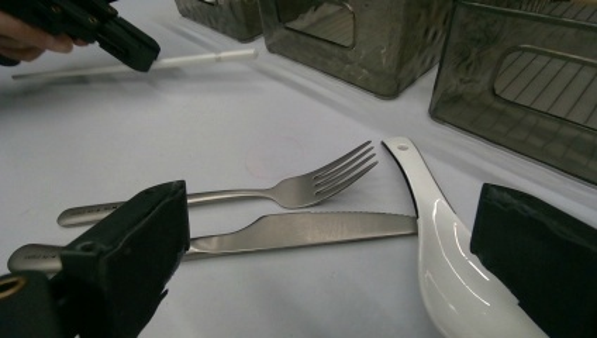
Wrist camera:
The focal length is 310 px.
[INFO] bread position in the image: Not found.
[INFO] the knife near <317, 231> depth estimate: 157 millimetres.
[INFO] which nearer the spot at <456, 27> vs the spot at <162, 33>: The spot at <456, 27>.
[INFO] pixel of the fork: <282, 192>
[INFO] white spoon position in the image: <444, 233>
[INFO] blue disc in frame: No.
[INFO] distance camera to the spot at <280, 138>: 212 millimetres.
